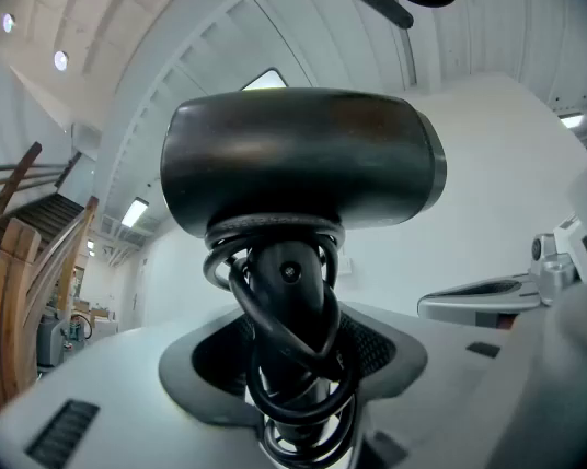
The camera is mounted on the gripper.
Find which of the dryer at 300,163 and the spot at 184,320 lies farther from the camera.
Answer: spot at 184,320
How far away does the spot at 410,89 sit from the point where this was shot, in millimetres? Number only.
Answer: 949
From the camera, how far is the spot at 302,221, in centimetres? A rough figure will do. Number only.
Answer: 8
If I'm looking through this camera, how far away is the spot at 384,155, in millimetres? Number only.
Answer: 65
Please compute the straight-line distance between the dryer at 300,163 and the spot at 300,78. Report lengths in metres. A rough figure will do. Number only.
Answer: 1.40
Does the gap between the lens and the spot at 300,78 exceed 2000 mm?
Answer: no
